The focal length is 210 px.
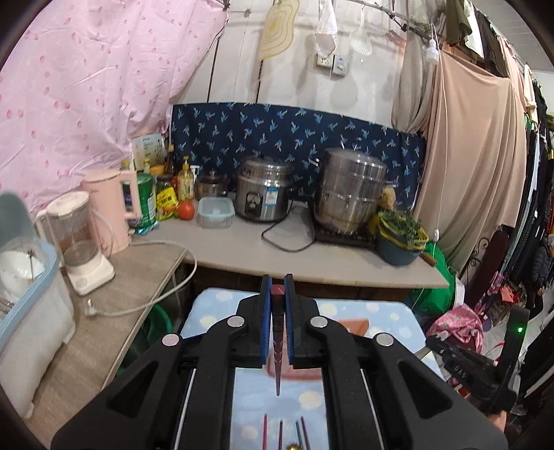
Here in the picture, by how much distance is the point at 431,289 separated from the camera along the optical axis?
0.81 metres

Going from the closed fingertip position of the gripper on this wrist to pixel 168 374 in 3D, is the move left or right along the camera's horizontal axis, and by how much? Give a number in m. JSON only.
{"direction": "left", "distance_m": 0.034}

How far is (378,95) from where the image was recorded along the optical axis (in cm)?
98.9

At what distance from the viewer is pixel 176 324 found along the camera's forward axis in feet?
2.36

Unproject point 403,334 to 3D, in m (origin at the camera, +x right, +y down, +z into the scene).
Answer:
(0.371, 0.323, 0.487)

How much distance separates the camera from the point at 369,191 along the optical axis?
751 millimetres

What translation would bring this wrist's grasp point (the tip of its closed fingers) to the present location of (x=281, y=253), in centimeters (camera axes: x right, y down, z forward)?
(1.3, 6.7, 61.5)

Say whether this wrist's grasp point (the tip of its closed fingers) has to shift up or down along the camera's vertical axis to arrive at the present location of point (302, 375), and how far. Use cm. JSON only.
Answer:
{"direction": "down", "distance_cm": 27.9}

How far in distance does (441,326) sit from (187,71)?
186.5 cm

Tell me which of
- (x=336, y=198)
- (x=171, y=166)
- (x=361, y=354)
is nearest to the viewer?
(x=361, y=354)

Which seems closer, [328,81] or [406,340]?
[406,340]

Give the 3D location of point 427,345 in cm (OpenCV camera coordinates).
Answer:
(21.5, 17.3, 21.1)

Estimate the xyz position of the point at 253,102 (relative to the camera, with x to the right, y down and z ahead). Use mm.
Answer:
(-134, -680, 1041)

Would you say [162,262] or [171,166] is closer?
[162,262]

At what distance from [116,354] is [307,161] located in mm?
1111

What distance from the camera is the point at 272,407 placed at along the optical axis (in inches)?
11.90

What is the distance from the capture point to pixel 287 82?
986mm

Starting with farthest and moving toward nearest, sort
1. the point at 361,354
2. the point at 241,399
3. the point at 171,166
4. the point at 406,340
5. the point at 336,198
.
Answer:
the point at 171,166
the point at 336,198
the point at 406,340
the point at 241,399
the point at 361,354

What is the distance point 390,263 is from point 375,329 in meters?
0.36

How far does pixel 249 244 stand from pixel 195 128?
737mm

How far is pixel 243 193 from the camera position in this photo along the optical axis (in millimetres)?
875

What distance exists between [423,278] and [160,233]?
107.1cm

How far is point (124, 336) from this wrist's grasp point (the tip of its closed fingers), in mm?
414

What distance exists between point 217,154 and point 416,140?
113.7 cm

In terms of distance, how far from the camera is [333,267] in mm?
714

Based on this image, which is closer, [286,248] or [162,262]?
[162,262]

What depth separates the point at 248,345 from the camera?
0.07m
